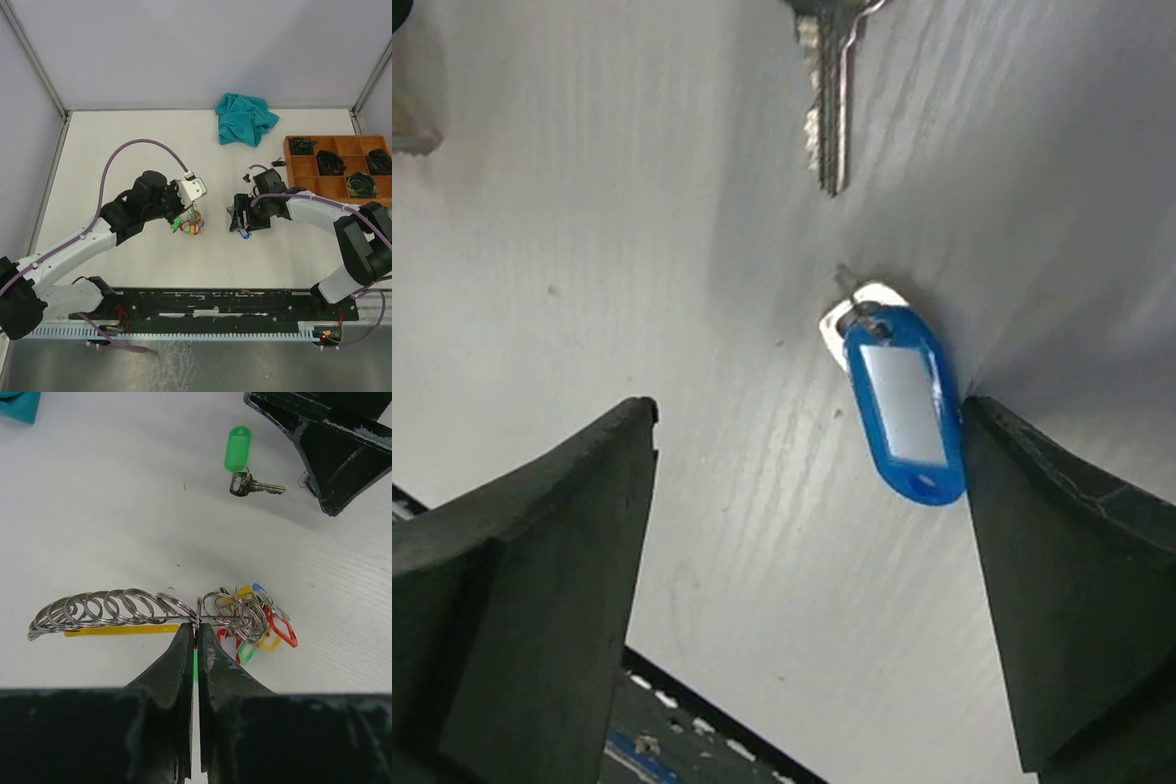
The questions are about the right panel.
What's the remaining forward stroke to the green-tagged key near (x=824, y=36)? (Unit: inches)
approx. 1.4 in
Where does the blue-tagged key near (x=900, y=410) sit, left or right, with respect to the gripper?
right
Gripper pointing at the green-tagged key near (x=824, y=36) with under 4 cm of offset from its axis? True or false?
false
